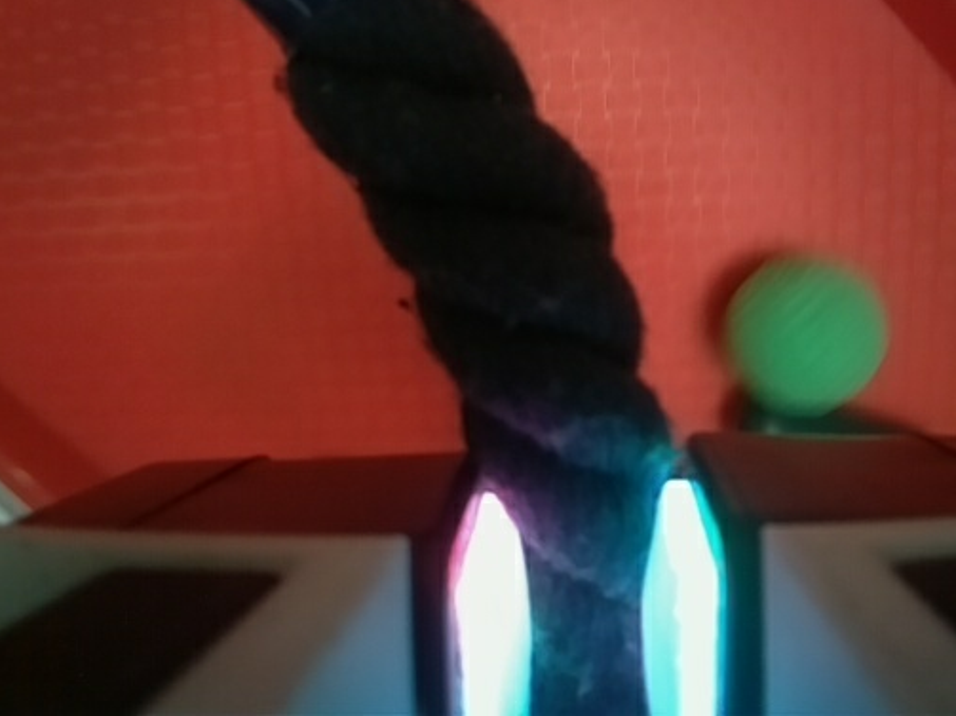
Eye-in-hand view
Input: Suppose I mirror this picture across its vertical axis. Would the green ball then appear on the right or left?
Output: left
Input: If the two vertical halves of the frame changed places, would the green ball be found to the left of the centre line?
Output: yes
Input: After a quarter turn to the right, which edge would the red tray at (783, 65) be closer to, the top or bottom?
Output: bottom
